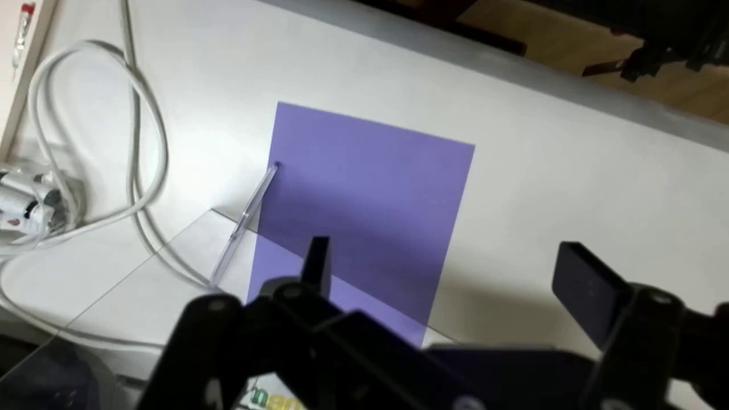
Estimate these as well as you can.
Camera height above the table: 54.8 cm
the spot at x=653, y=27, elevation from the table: 5.0 cm
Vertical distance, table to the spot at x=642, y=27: 4.8 cm
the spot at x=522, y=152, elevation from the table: 0.0 cm
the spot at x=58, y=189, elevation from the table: 2.1 cm
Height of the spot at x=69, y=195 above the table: 1.8 cm
